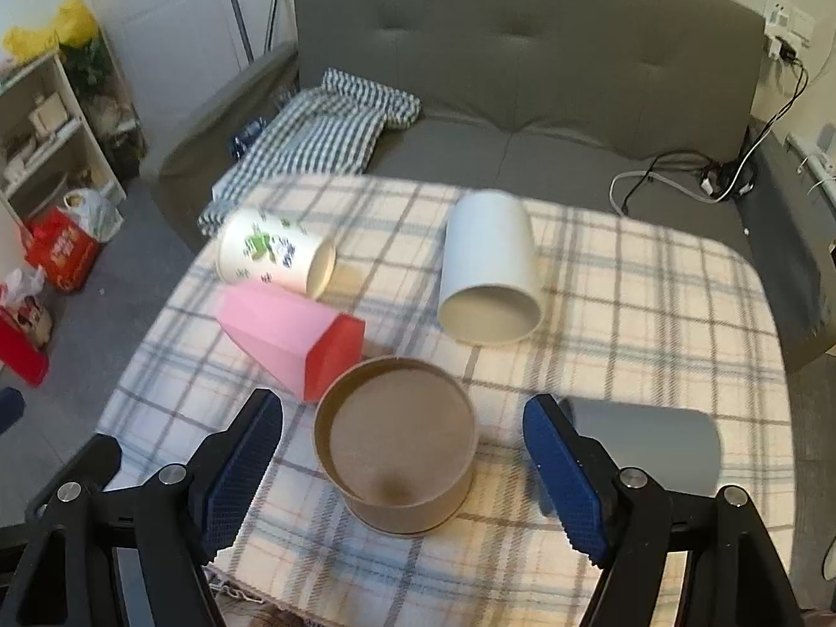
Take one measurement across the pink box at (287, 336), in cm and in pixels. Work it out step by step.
Real size ≈ 5.6 cm
Edges: (271, 375), (304, 296)
Size in the image = √((304 − 271)² + (375 − 296)²) = 86 px
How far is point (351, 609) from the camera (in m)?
0.17
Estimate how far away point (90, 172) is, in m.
1.33
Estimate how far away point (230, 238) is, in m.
0.28
